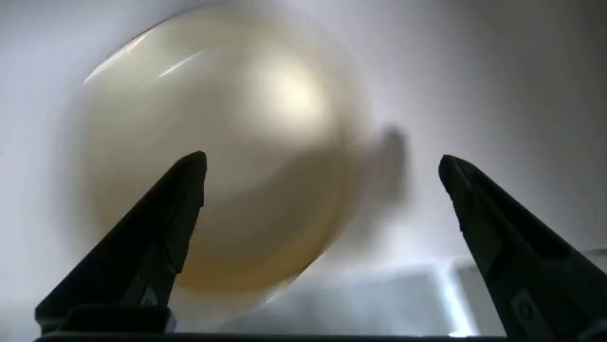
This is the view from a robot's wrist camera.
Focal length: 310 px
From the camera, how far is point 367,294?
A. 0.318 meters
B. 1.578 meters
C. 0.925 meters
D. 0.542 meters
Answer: D
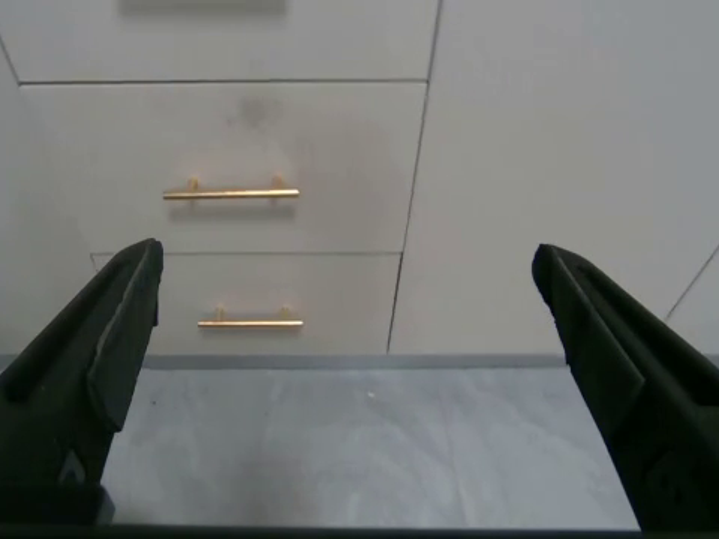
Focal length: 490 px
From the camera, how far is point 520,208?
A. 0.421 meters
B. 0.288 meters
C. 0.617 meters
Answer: C
